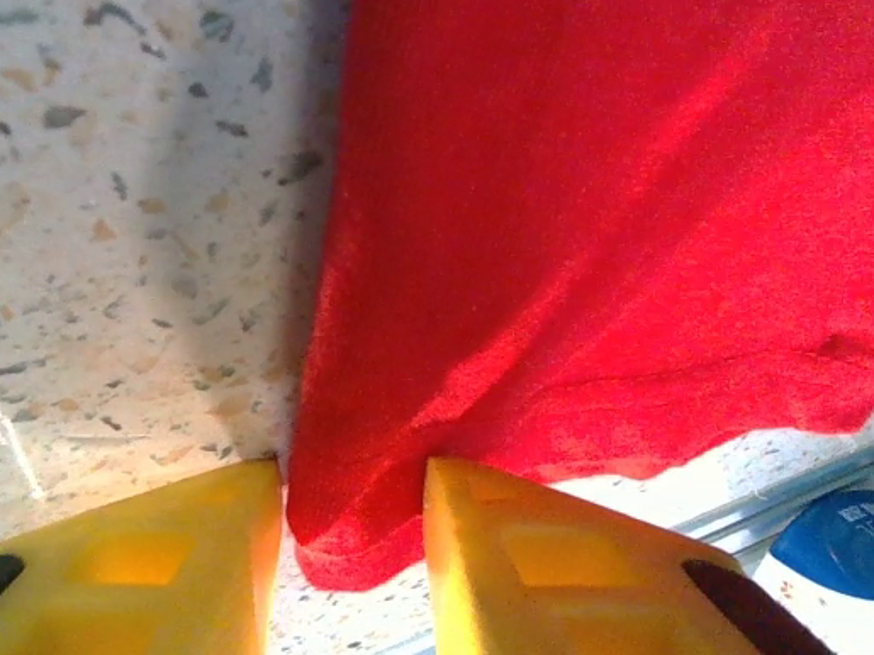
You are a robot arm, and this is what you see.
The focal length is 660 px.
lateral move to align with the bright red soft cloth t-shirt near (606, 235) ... Right by 3.1 cm
